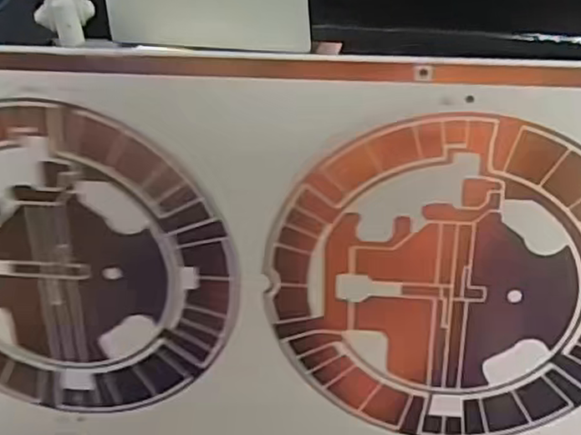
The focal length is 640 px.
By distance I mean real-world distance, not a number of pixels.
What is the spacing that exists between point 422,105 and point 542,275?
52mm

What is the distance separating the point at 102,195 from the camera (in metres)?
0.16

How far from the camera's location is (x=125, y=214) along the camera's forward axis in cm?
16.0

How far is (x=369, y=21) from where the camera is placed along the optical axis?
1085 mm

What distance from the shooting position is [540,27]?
105.1cm

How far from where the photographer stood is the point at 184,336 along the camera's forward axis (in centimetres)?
17.6

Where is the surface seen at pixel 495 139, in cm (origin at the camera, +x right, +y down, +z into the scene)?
(4.6, -1.8, 13.9)

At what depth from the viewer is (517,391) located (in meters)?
0.17

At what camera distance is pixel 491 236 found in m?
0.15

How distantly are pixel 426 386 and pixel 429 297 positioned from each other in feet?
0.09

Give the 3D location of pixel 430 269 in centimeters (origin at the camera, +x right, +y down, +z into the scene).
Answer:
(3.4, 1.2, 15.8)

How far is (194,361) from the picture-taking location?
0.592ft

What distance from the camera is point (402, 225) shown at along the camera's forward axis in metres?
0.15

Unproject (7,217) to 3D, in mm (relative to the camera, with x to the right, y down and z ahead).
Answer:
(-70, -1, 165)

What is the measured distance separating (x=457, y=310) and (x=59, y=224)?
0.330 ft
